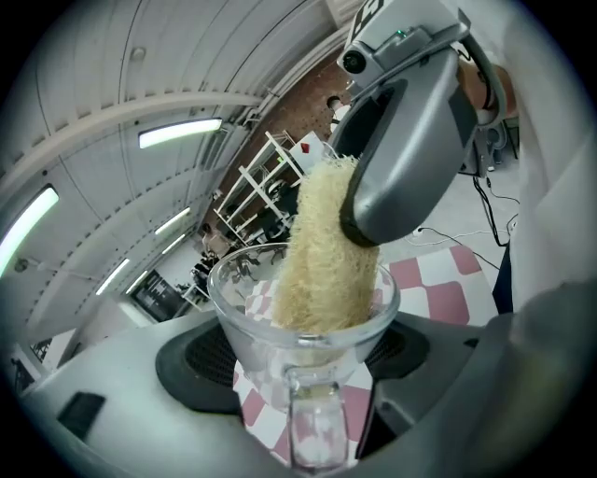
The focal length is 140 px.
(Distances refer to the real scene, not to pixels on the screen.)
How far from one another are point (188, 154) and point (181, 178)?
25.79 inches

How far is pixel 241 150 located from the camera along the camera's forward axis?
3079mm

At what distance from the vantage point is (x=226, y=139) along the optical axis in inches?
91.14

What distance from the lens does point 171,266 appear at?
4713 millimetres

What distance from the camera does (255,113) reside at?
6.638 feet

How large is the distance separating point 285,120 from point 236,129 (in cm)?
99.5

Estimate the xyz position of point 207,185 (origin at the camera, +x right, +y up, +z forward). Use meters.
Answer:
(-3.124, 1.828, 4.114)

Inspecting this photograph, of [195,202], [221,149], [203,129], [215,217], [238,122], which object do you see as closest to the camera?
[203,129]

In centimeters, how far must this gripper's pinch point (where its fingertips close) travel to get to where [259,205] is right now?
416.0

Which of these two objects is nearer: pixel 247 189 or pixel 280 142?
pixel 280 142

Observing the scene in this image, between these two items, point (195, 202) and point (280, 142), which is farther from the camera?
point (195, 202)

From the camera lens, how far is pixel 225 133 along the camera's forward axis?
2.14 m

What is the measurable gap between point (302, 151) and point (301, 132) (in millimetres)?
754

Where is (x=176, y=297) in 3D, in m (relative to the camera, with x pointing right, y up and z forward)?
(-5.431, -2.588, 4.788)

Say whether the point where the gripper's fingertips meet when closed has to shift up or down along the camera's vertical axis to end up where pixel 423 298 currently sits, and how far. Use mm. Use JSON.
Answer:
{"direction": "down", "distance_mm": 74}

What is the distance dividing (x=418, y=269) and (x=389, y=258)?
4.100 ft

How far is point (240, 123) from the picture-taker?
2.20 meters

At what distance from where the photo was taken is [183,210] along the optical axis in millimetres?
3364

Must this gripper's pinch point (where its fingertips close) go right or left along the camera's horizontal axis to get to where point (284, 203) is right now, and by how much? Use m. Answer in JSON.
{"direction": "left", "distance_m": 0.282}

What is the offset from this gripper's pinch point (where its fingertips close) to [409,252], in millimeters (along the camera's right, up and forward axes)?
(1102, -84, 1103)

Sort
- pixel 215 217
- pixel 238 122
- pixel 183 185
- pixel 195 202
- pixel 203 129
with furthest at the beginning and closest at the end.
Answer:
1. pixel 215 217
2. pixel 195 202
3. pixel 183 185
4. pixel 238 122
5. pixel 203 129

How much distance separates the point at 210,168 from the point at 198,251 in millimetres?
4471

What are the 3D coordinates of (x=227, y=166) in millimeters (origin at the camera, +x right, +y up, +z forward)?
(-2073, 2078, 3512)

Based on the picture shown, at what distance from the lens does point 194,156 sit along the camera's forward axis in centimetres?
237.8

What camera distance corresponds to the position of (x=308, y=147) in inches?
78.83

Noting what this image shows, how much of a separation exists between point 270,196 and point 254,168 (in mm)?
755
